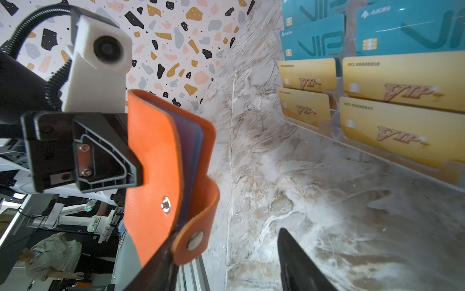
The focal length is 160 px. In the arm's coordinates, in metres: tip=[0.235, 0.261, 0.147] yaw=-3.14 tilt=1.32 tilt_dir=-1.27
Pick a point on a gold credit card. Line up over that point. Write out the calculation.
Gold credit card: at (412, 79)
Spot straight below the gripper: (227, 237)
Offset right in the image ≈ 0.122 m
Offset up in the image ≈ 0.085 m
Image right, in the arm's axes = (cos(yaw), sin(yaw)) = (cos(-3.14), sin(-3.14)) = (-1.000, -0.002)
Image up, in the arm's axes = (-sin(yaw), cos(yaw)) = (0.002, -1.000)
Move = offset right · image right + offset up · image up = 0.122 · (-1.000, -0.002) + 0.085 · (0.002, -1.000) = (-0.122, -0.085) m
Goal = tip + move = (0.235, 0.261) + (-0.122, -0.085) = (0.113, 0.176) m
Length of the move = √((-0.122)² + (-0.085)²) = 0.149 m
Lined up already (within 0.02 m)? 0.149 ≥ 0.02, so no
